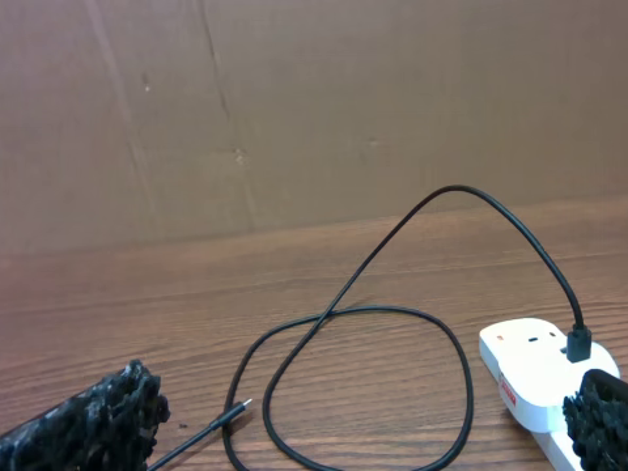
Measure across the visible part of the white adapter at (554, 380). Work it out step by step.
Actual span ≈ 6.9 cm
Opposite edges: (513, 414), (599, 345)
Span in the image = √((599 − 513)² + (414 − 345)²) = 110 px
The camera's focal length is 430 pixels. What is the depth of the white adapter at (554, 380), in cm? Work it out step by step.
Depth = focal length × actual span / span in the image = 430 × 6.9 / 110 = 27.0 cm
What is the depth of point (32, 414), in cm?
35.3
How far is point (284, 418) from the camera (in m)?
0.321
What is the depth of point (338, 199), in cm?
63.0
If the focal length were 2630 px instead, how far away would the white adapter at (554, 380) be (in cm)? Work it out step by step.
Depth = focal length × actual span / span in the image = 2630 × 6.9 / 110 = 165.0 cm
